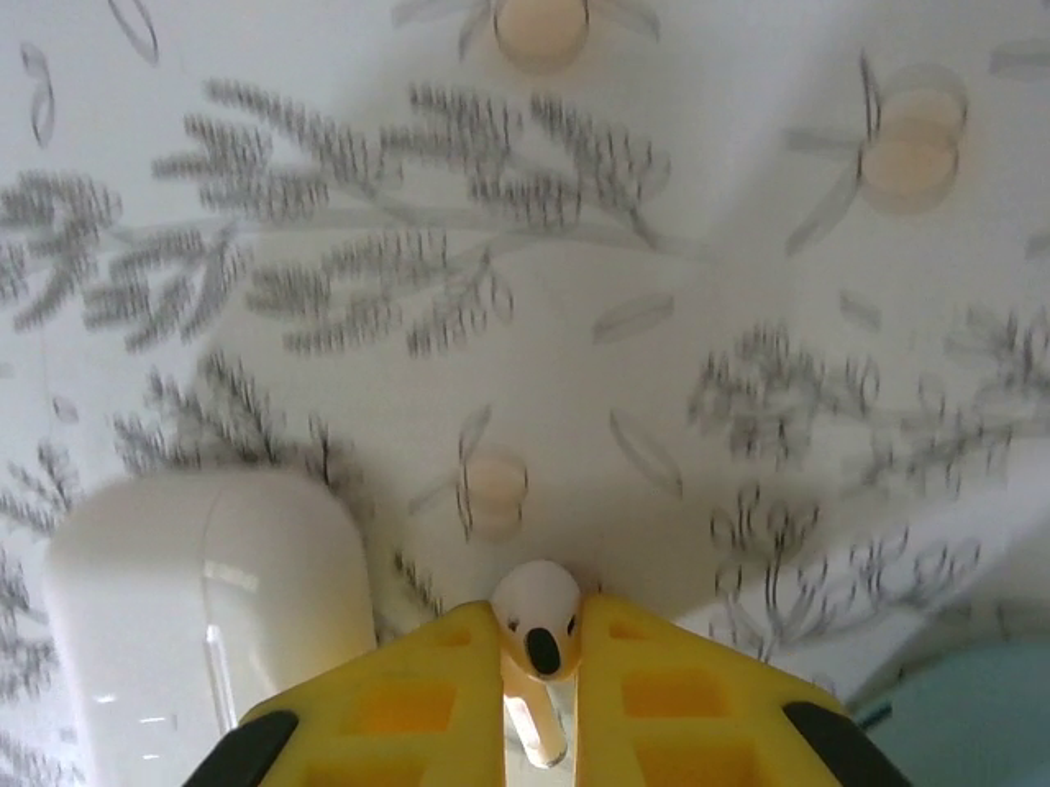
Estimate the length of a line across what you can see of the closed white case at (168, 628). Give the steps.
Actual size ≈ 4.1 cm
Opposite edges: (59, 656), (366, 579)
Size in pixels = sqrt((366 - 59)^2 + (656 - 579)^2) = 317 px
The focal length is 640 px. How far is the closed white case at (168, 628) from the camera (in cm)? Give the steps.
Depth = focal length * actual size / size in pixels = 640 * 4.1 / 317 = 8.3 cm
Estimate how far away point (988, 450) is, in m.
0.082
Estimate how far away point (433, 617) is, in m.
0.099
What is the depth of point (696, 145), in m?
0.079
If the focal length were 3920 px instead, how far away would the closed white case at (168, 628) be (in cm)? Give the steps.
Depth = focal length * actual size / size in pixels = 3920 * 4.1 / 317 = 50.7 cm
